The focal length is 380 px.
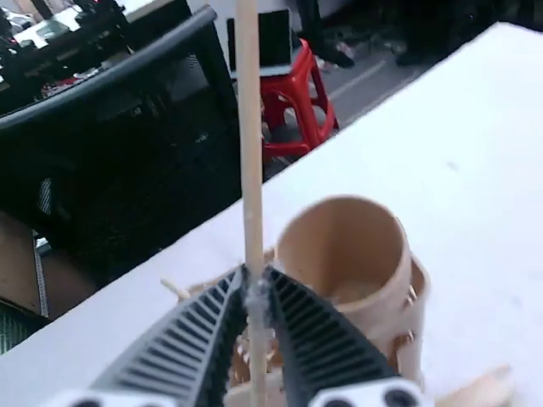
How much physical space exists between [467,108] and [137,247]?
2.093 ft

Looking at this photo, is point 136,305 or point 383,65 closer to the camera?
point 136,305

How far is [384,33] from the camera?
7.029 ft

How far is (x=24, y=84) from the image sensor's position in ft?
3.403

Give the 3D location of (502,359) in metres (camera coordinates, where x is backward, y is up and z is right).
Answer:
(-0.313, -0.127, 0.188)

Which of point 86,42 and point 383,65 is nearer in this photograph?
point 86,42

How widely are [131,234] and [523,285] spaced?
654 millimetres

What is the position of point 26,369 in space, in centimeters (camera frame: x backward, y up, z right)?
(-43.6, -18.8, -28.0)

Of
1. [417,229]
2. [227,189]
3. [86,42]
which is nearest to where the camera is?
[417,229]

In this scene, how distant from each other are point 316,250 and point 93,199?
0.544m

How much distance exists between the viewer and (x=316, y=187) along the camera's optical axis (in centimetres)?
50.3

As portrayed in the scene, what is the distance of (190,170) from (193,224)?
5.31 inches

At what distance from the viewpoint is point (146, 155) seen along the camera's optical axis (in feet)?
2.193

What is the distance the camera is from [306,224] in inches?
9.70

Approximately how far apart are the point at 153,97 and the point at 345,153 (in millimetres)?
297

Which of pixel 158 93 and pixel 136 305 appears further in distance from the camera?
pixel 158 93

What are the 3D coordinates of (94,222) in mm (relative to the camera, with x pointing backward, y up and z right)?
(-709, -34, -327)

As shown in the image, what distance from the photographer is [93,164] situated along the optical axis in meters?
0.617

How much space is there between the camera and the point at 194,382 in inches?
3.24

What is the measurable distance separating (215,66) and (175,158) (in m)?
0.188

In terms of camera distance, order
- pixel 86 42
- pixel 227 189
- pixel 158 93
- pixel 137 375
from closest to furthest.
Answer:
pixel 137 375
pixel 158 93
pixel 227 189
pixel 86 42

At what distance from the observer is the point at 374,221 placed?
0.234 m

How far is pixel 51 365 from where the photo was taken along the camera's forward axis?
43.0 centimetres
